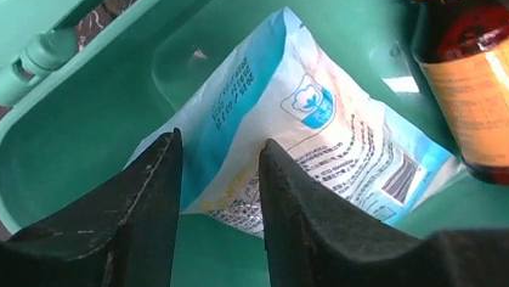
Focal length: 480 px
How far is the fingertip position from the white packet?
A: 3 centimetres B: 5 centimetres

A: 3 centimetres

